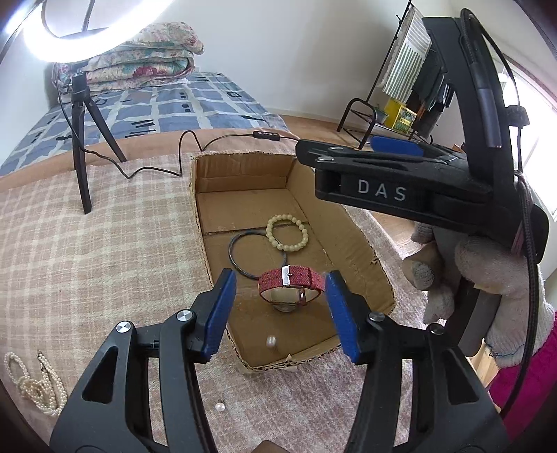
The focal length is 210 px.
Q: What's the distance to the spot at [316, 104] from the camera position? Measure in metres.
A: 1.769 metres
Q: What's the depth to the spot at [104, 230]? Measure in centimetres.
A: 21.1 centimetres
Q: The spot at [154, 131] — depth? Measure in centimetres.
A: 43.2 centimetres
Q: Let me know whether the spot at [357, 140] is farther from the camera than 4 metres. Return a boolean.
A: false
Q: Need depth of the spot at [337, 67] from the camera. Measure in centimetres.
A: 152.2 centimetres
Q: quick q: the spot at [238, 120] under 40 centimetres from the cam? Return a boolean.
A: false
